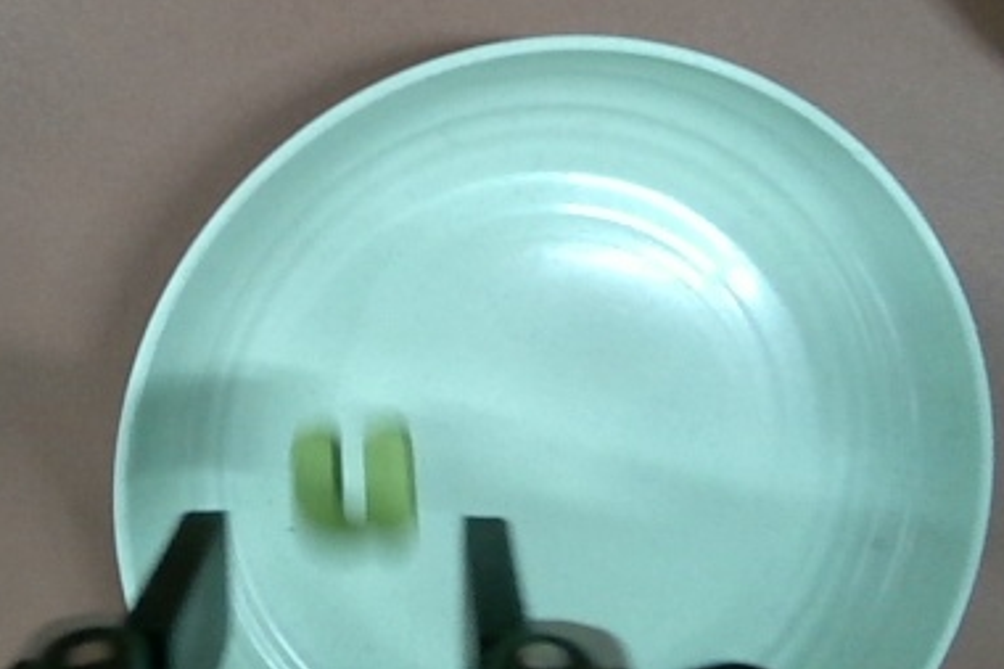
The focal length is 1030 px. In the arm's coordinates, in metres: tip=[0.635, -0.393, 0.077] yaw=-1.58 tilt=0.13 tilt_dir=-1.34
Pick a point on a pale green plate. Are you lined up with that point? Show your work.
Pale green plate: at (667, 329)
Where the gripper would land: (323, 470)
Offset right in the picture ≈ 0.083 m
Offset up in the picture ≈ 0.029 m
Picture right, in the arm's axes = (cos(yaw), sin(yaw)) = (cos(-1.58), sin(-1.58)) = (-0.009, -1.000)
Picture up, in the arm's axes = (-sin(yaw), cos(yaw)) = (1.000, -0.009)
Move = offset right · picture right + offset up · picture up = 0.083 · (-0.009, -1.000) + 0.029 · (1.000, -0.009) = (0.028, -0.083) m
Target = tip + move = (0.635, -0.393) + (0.028, -0.083) = (0.663, -0.476) m
Distance to move = √(0.028² + (-0.083)²) = 0.088 m
Lined up (within 0.02 m)? 0.088 ≥ 0.02, so no
